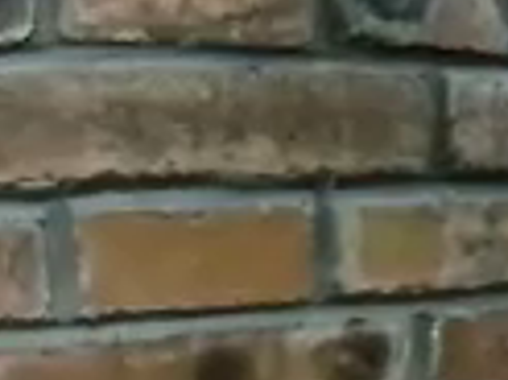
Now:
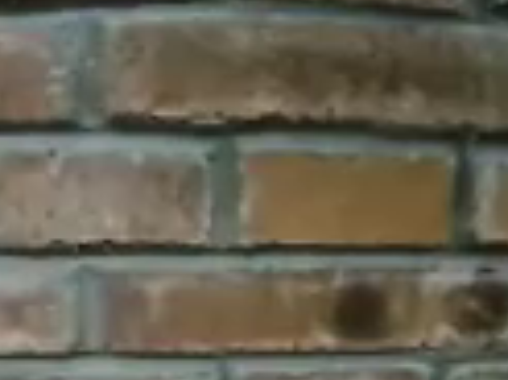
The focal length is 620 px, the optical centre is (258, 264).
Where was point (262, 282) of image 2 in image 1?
[110, 354]
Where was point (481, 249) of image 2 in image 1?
[348, 300]
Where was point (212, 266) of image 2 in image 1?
[55, 340]
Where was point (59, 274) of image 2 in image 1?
out of view
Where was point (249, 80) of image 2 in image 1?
[79, 136]
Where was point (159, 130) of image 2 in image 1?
out of view
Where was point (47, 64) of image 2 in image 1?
out of view
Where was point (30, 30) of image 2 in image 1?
out of view
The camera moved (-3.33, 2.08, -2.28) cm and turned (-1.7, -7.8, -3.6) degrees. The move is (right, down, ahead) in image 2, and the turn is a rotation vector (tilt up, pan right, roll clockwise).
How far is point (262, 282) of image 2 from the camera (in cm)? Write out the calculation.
Same point in image 1: (110, 354)
Lens distortion: small
Without the rotation = (110, 354) rotated by (1.7, 7.8, 3.6) degrees = (193, 327)
Disparity in x = 193 - 262 = -69 px
Pixels from centre = 193 - 258 = -65 px
Depth = (focal length * move right - pixels from centre * move ahead) / disparity = (620 * (-3.33) - (-65) * (-2.28)) / (-69) = (-2064.6 - 148.2) / (-69) = -2212.8 / (-69) = 32.1 cm
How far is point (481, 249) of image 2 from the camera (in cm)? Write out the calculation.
Same point in image 1: (348, 300)
Lens distortion: too large to triangulate
Depth by eye: about 31.7 cm
